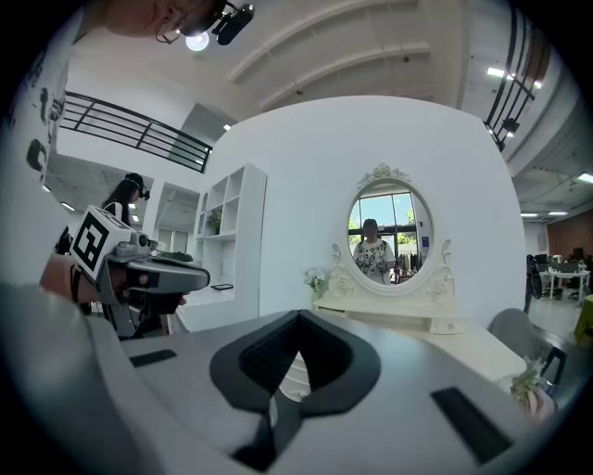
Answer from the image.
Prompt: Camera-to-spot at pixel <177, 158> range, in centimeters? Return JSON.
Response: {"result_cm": 253.6}

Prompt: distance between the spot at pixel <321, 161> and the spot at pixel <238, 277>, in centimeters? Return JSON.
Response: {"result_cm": 109.4}

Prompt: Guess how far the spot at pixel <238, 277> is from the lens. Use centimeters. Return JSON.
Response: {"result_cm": 100.9}

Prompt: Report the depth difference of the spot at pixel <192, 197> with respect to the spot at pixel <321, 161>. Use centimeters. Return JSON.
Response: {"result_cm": 173.3}

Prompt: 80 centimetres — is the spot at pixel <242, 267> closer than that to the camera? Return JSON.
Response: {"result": false}

